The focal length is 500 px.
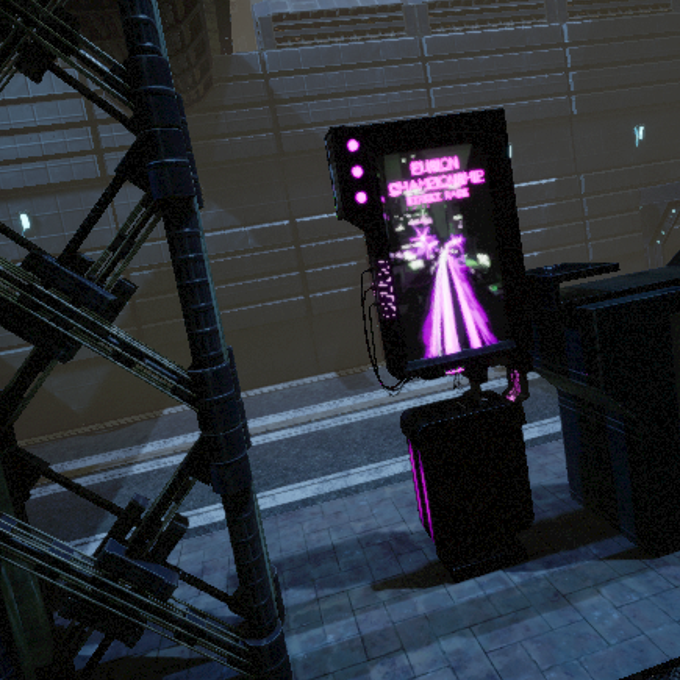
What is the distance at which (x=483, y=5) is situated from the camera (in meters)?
18.6

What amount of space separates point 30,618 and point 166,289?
13.0 metres

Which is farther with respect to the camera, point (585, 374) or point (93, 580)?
point (585, 374)

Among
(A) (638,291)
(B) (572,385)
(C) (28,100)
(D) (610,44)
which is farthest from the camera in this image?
(D) (610,44)

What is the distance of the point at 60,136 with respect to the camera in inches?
643

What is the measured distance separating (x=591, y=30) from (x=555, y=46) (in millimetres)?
1692

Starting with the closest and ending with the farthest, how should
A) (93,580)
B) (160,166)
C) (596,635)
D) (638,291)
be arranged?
(160,166)
(93,580)
(596,635)
(638,291)

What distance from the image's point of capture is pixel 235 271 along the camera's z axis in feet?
59.1

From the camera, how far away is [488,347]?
6.65 meters

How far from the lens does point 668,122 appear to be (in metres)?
20.5

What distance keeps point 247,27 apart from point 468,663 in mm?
38779

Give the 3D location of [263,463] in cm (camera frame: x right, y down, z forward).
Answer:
(-179, 285, 1202)

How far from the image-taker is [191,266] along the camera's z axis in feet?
16.1

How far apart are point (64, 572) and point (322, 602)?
11.0 ft

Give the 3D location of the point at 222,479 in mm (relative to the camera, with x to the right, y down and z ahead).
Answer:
(-1181, 1386, 5205)

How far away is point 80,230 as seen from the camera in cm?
473

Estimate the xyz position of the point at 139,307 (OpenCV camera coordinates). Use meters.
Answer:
(-7.00, -1.21, 17.62)

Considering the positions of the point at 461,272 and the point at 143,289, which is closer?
the point at 461,272

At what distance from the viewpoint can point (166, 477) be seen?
12.2 m

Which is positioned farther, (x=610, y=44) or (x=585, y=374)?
(x=610, y=44)

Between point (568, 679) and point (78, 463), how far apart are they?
13.1m

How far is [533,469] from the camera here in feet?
31.0

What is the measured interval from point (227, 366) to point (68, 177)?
15041 millimetres
